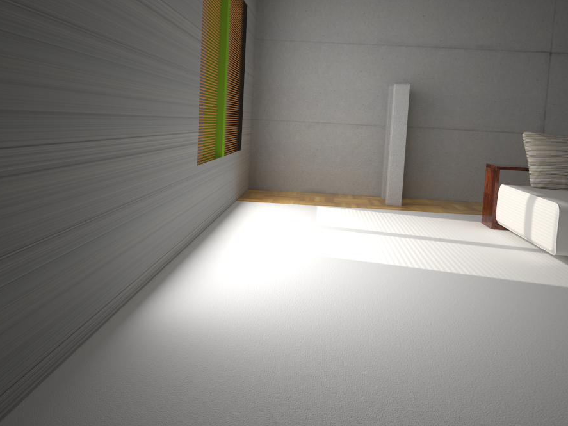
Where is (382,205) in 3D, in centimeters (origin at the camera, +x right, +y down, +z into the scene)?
(137, -11, 783)

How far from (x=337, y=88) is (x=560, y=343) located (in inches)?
241

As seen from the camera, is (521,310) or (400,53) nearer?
(521,310)

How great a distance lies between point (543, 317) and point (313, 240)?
2.30m

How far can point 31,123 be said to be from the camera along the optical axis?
208cm

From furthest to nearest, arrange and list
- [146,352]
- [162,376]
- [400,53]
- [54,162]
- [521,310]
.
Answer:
[400,53], [521,310], [146,352], [162,376], [54,162]

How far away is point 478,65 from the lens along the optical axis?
8.38m

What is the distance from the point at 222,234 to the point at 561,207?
118 inches

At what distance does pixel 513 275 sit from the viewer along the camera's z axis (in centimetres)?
442

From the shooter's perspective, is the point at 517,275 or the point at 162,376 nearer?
the point at 162,376

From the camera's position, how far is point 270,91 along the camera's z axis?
8.65 m

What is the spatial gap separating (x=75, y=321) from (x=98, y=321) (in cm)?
29

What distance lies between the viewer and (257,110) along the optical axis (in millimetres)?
8706

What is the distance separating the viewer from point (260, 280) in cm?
393

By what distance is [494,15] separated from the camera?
27.1 ft

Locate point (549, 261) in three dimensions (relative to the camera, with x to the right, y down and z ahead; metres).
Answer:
(2.31, 0.42, 4.93)

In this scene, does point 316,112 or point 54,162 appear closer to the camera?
point 54,162

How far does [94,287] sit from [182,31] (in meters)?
2.18

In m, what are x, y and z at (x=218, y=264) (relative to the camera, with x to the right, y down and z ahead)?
(-0.49, 0.38, 4.31)

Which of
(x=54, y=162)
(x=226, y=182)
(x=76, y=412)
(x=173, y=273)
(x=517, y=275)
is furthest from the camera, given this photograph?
(x=226, y=182)

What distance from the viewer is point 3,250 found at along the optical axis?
6.47 ft

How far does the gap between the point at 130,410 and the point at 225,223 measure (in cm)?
383

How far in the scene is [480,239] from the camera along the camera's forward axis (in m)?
5.74
